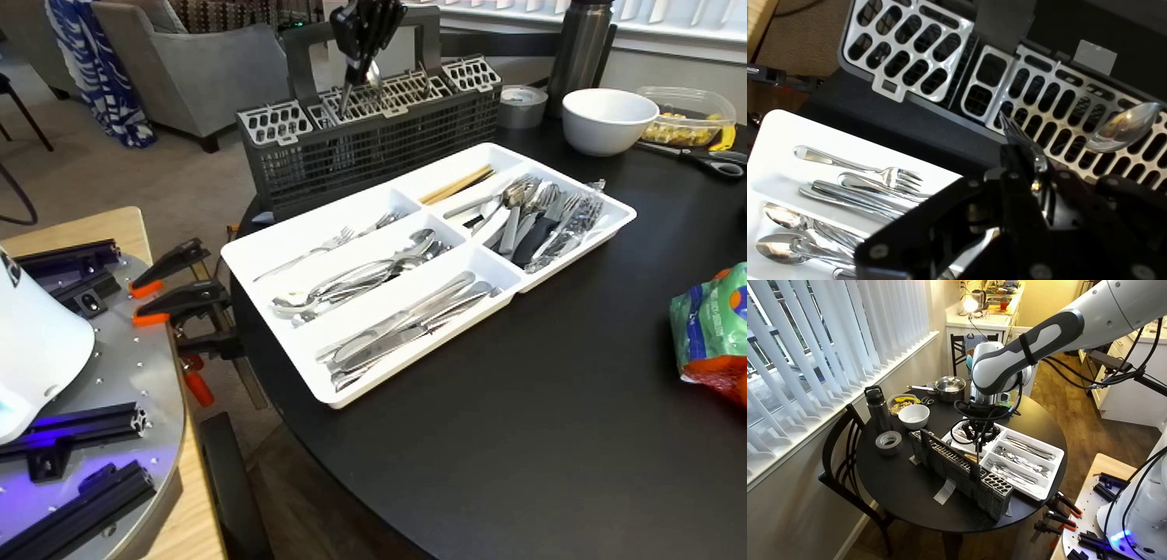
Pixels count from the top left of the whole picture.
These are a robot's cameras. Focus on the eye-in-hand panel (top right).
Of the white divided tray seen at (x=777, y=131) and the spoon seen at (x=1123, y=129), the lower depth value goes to the spoon.
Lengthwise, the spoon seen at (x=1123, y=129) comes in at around 0.054m.
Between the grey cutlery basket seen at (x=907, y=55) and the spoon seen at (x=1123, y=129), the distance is 0.160m.
